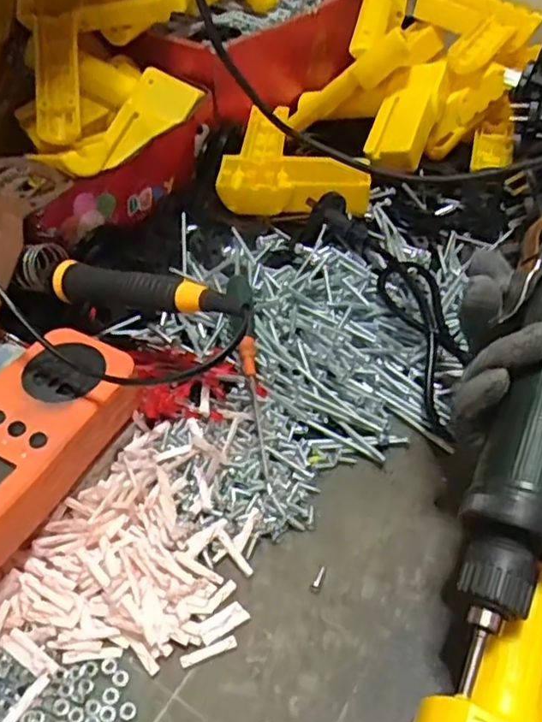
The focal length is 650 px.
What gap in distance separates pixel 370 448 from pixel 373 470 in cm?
1.3

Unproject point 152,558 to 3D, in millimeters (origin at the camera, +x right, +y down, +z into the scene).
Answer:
(-58, 97, 319)

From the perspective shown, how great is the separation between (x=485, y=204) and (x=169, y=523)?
379mm

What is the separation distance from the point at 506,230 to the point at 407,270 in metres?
0.11

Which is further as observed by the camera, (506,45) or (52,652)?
(506,45)

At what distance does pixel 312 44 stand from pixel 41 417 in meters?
0.46

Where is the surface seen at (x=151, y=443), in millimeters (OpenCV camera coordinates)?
(-66, 46, 361)

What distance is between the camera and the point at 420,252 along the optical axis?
1.564 feet

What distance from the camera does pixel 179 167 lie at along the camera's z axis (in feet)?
1.70

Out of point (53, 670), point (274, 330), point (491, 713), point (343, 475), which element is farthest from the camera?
point (274, 330)

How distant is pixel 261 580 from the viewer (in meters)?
0.33

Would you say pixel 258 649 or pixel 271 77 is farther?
pixel 271 77

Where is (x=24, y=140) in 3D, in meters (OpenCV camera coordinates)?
(-0.199, -0.177, 0.525)

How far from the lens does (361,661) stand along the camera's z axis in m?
0.30

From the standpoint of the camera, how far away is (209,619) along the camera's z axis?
309mm

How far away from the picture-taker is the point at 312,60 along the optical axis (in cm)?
63.2

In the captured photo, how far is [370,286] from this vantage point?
44.4 centimetres

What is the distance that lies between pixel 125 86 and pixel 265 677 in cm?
44.0

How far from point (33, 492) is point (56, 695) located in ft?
0.29

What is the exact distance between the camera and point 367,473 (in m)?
0.37

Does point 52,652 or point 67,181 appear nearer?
point 52,652

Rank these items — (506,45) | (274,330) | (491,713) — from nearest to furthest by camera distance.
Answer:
(491,713), (274,330), (506,45)

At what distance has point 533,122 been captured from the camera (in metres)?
0.52
